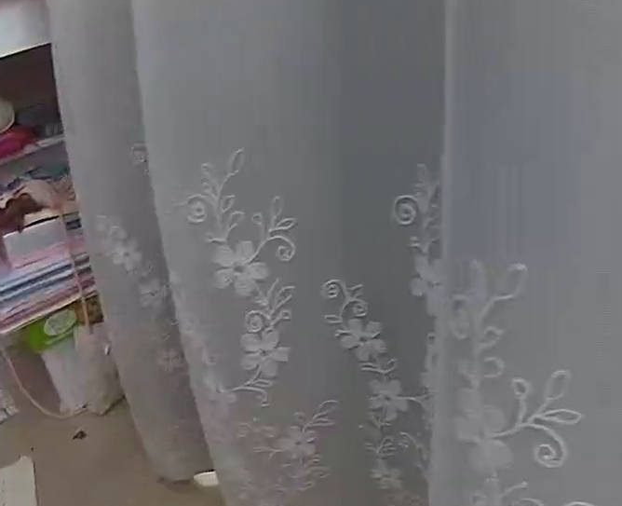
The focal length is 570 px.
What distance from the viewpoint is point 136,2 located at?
1.196ft

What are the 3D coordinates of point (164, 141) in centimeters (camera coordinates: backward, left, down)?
(-39.3, 10.3, -8.1)

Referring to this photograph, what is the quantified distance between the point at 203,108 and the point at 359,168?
4.33 inches

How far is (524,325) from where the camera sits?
190mm

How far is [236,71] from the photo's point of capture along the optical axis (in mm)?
349

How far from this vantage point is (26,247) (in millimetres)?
843

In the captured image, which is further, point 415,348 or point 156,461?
point 156,461

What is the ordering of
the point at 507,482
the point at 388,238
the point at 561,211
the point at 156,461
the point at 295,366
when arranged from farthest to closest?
the point at 156,461
the point at 295,366
the point at 388,238
the point at 507,482
the point at 561,211

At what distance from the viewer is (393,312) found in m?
0.40

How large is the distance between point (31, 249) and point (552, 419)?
2.795 ft

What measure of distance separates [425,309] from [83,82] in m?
0.43

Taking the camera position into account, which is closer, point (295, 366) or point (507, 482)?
point (507, 482)

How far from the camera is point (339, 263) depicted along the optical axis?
394mm

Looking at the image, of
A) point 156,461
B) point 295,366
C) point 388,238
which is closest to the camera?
point 388,238

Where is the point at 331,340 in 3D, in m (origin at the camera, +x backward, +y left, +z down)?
(-0.420, -0.015, 0.064)

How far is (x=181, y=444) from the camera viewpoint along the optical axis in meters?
0.72

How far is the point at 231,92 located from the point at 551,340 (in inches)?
10.02

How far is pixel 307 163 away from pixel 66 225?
64.1 centimetres

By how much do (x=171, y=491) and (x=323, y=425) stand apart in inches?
16.33

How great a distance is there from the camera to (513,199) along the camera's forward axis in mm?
186

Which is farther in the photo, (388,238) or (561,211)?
(388,238)

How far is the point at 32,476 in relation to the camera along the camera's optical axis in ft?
2.68

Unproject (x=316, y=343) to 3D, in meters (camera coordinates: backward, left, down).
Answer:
(-0.422, -0.004, 0.067)
